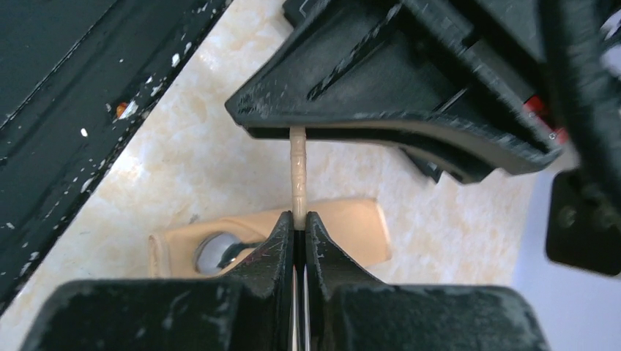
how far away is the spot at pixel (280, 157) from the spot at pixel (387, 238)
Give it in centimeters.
Best guess: 15.7 centimeters.
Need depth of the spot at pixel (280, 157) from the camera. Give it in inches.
It's 13.2 inches away.
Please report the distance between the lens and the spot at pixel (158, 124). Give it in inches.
10.6 inches or so.
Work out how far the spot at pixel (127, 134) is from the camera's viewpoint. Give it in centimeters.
The camera is 25.5 centimeters from the spot at pixel (127, 134).
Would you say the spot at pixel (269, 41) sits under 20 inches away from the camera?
Yep
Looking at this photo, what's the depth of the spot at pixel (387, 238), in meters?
Close to 0.371 meters.
